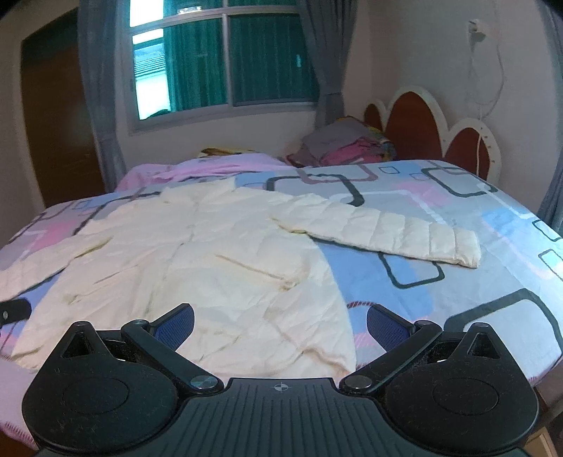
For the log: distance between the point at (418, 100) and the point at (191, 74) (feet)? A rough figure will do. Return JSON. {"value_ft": 6}
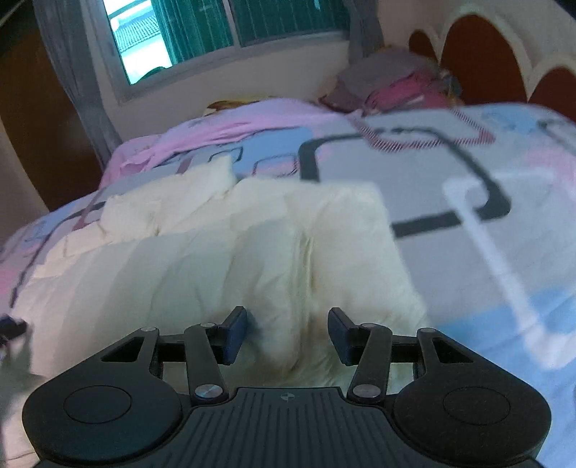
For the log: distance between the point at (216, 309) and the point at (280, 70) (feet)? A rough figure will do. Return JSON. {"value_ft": 6}
